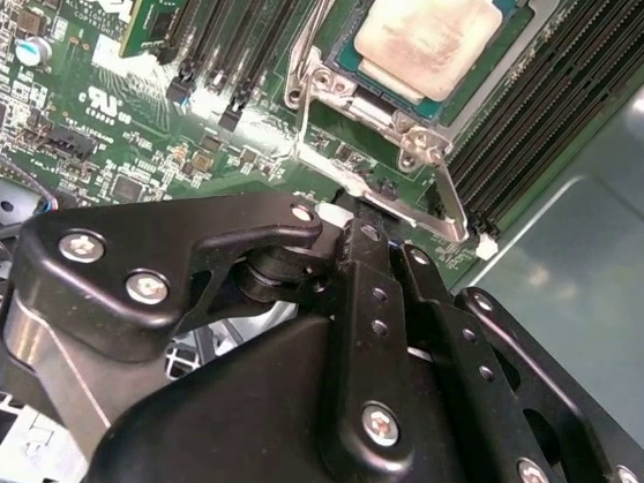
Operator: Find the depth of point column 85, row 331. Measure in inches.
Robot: Approx. 2.6 inches
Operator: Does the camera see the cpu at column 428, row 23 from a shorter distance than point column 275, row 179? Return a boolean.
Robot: True
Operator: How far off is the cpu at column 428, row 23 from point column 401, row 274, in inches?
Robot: Approx. 3.7 inches
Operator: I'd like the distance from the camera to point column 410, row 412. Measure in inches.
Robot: Approx. 2.7 inches
